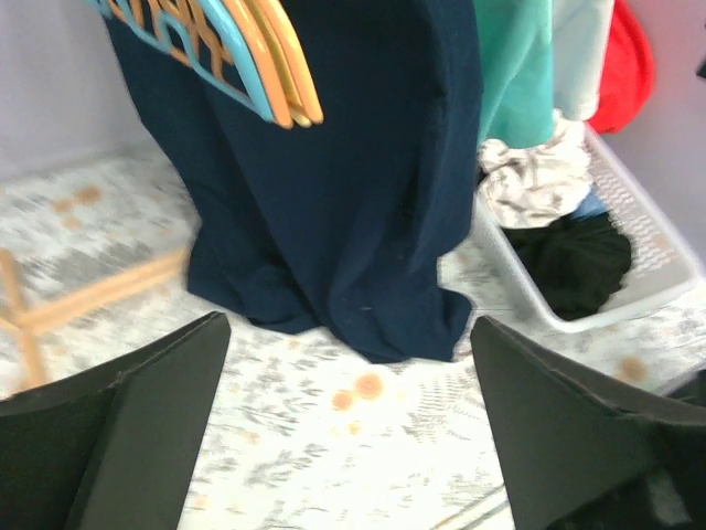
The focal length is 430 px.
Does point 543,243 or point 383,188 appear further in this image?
point 543,243

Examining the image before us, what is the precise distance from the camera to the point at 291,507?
500 mm

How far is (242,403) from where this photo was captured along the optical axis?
55.1 centimetres

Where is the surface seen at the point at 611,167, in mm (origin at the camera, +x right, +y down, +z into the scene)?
(406, -165, 674)

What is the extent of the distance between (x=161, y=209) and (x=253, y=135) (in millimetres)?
335

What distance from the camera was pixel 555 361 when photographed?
0.103m

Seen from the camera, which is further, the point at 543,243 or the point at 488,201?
the point at 488,201

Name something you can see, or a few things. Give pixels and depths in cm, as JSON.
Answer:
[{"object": "t-shirt", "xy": [342, 188], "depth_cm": 41.7}]

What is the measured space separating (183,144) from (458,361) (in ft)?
1.507

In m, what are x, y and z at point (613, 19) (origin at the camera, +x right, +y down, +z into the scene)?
(0.450, -0.440, 0.741)

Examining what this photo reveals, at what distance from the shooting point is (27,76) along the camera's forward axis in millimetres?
591

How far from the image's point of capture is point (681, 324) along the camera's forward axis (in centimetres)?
66.7

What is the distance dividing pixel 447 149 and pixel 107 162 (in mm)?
639

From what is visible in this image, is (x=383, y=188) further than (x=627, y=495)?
Yes

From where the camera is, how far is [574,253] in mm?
600

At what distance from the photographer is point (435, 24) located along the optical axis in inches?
9.70

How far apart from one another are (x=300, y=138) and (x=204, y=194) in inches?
9.74

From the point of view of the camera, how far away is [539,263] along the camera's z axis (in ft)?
2.052
